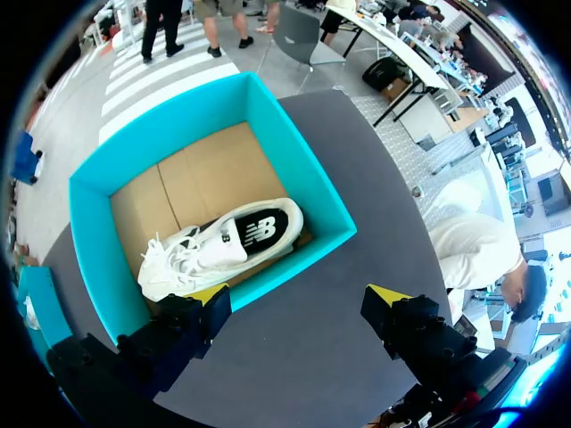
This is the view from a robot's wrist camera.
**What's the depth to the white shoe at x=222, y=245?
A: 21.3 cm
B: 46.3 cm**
A

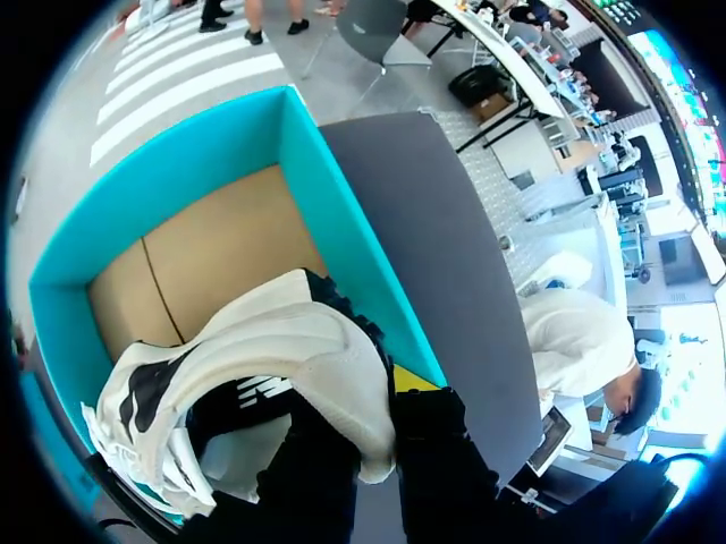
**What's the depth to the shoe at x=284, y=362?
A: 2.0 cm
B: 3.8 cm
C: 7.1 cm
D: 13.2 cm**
C

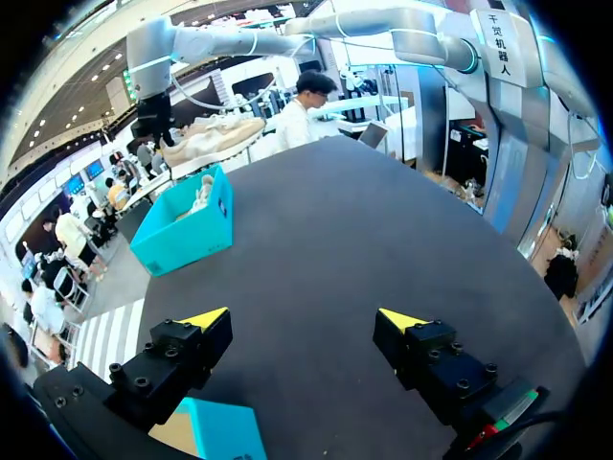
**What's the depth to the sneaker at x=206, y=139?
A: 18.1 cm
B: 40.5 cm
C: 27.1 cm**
B

